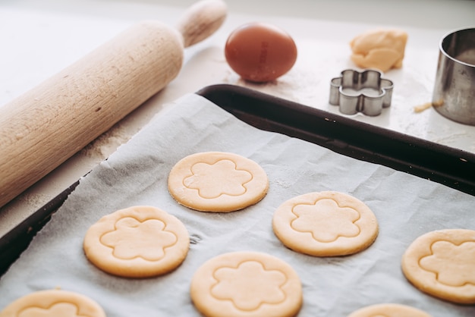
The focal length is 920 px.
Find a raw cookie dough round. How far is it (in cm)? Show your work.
Location: (137, 243)
Edges: (83, 244), (189, 240)
Apparent size = √((189 - 83)² + (244 - 240)²) = 106 px
True size ≈ 6.3 cm
Distance = focal length × true size / apparent size = 920 × 6.3 / 106 = 54.7 cm
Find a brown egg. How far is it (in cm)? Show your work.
Location: (260, 51)
Edges: (224, 48), (296, 55)
Apparent size = √((296 - 224)² + (55 - 48)²) = 72 px
True size ≈ 5.4 cm
Distance = focal length × true size / apparent size = 920 × 5.4 / 72 = 69.0 cm
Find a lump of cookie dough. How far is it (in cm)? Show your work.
Location: (379, 49)
Edges: (351, 54), (405, 45)
Apparent size = √((405 - 351)² + (54 - 45)²) = 55 px
True size ≈ 4.3 cm
Distance = focal length × true size / apparent size = 920 × 4.3 / 55 = 71.9 cm
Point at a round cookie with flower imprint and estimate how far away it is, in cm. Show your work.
Location: (325, 224)
Edges: (272, 221), (378, 227)
Apparent size = √((378 - 272)² + (227 - 221)²) = 106 px
True size ≈ 6.4 cm
Distance = focal length × true size / apparent size = 920 × 6.4 / 106 = 55.5 cm
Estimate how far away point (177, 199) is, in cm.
58.0
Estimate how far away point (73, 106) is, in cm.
61.4
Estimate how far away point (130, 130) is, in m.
0.663
